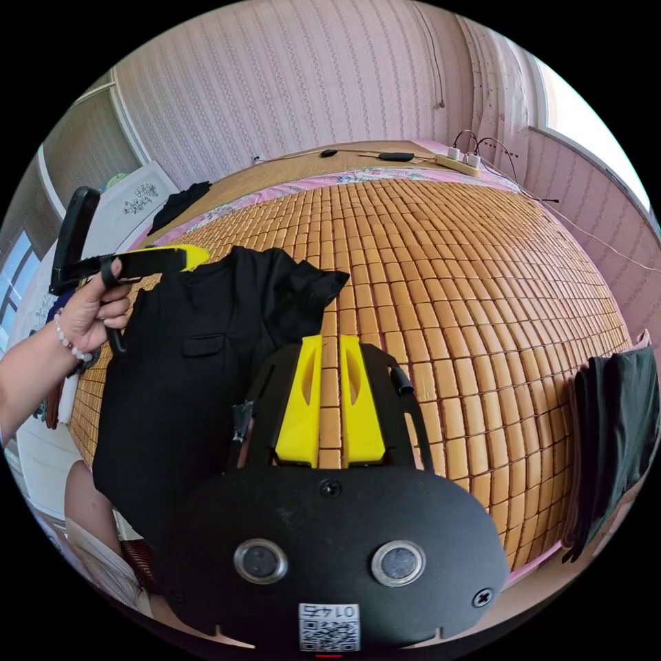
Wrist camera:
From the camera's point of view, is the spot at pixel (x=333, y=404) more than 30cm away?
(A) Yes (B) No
(B)

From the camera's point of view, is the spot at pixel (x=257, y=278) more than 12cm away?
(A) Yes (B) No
(A)

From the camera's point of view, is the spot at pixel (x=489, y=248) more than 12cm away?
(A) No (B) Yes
(B)

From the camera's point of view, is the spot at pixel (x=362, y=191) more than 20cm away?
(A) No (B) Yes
(B)

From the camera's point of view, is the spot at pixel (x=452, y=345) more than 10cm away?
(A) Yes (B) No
(A)

